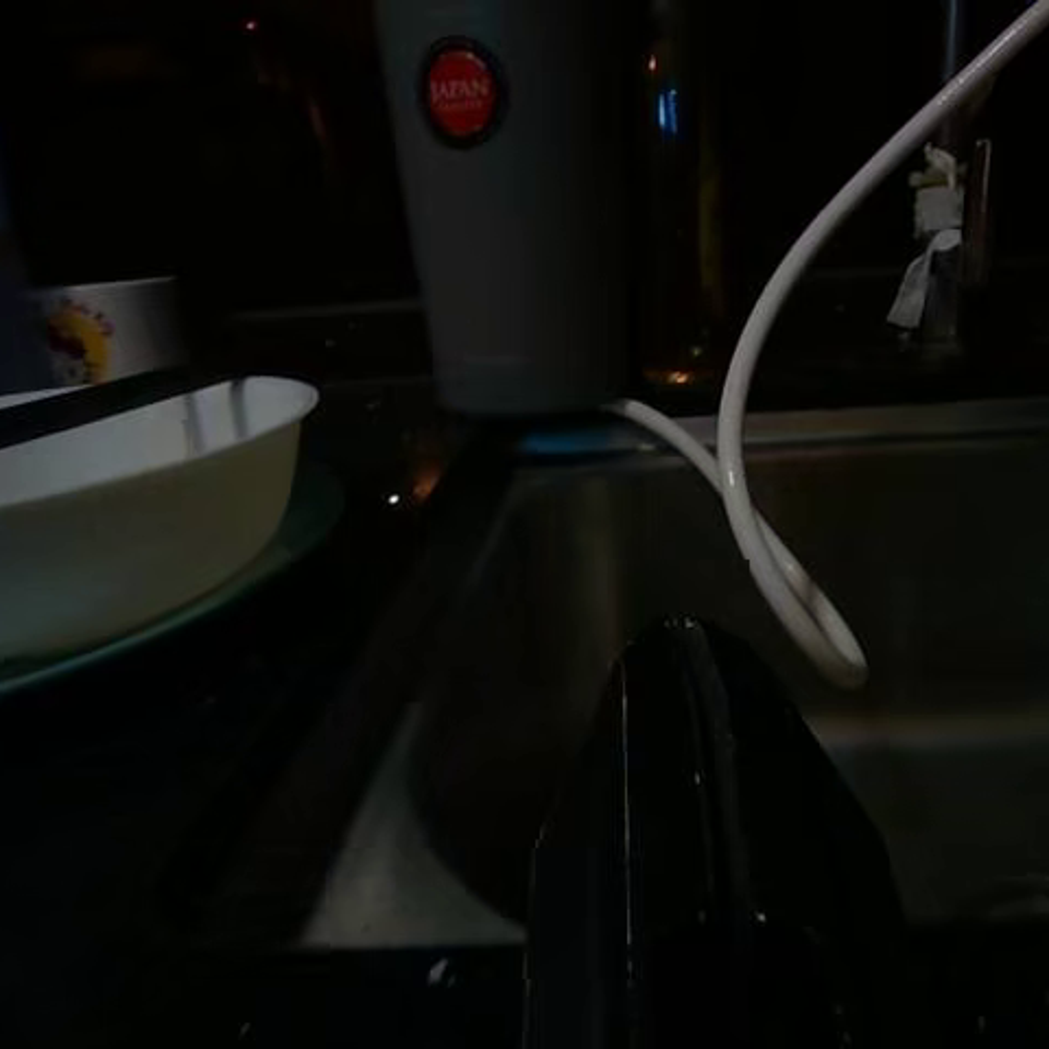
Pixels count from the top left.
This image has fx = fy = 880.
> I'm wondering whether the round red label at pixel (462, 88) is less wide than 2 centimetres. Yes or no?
No.
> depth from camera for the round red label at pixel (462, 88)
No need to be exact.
The round red label at pixel (462, 88) sits about 0.41 metres away.
